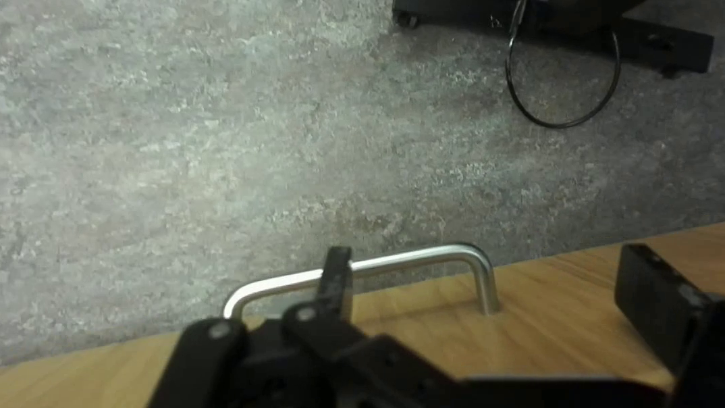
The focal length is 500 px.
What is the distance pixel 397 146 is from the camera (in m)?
0.94

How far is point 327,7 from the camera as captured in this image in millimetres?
913

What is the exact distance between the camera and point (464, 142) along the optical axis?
37.22 inches

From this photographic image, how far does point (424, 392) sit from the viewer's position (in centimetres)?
8.4

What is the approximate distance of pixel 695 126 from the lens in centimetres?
96.8

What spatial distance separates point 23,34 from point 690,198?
128.7 centimetres

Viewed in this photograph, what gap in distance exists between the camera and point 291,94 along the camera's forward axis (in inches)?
36.15

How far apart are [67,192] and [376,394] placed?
0.97 m

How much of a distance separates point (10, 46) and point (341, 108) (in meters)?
0.58

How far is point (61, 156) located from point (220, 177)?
0.897 feet

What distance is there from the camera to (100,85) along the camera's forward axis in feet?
2.94

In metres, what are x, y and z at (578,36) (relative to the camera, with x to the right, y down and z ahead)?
(0.395, -0.307, 0.887)

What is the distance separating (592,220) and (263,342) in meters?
0.98

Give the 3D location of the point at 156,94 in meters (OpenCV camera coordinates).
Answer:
(-0.365, -0.195, 0.902)

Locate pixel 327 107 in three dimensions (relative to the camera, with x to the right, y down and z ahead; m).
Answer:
(-0.064, -0.180, 0.924)

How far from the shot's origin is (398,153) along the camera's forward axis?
3.081 feet

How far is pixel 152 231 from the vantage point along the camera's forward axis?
920mm

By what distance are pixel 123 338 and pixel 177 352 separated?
94.5cm
